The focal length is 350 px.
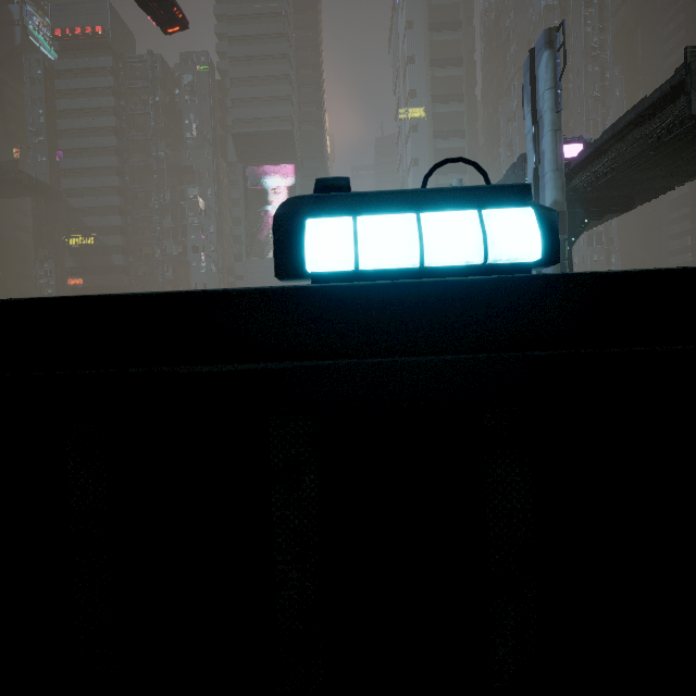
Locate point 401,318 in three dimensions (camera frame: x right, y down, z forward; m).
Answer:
(0.25, -0.14, 1.62)

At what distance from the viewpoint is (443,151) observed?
59.2 m

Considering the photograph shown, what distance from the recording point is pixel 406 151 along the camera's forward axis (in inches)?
2643

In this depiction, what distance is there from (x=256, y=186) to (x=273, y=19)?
26277mm

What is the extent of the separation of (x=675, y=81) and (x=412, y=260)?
14.7 m

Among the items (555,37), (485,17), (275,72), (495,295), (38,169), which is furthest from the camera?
(485,17)

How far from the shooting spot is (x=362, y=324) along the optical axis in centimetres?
163

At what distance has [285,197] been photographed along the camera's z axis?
240 ft

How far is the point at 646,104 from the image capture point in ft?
36.7

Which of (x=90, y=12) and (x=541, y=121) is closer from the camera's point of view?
(x=541, y=121)

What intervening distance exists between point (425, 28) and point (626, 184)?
65003 millimetres

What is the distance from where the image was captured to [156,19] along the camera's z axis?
19.0 m

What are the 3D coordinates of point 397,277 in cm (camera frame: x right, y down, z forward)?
(23, -33, 163)

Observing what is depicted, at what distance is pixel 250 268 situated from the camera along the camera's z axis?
179 feet

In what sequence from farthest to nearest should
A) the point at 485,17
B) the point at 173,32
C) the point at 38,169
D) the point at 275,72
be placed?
the point at 485,17 > the point at 38,169 > the point at 275,72 > the point at 173,32

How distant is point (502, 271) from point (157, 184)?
66240 mm

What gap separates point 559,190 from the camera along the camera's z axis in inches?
605

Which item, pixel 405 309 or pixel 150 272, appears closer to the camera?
pixel 405 309

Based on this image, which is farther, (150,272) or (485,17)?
(485,17)

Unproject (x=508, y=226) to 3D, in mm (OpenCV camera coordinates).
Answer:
(724, -547, 1570)

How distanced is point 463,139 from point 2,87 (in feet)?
269

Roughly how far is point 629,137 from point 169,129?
66109mm

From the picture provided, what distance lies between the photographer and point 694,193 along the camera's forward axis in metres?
59.6
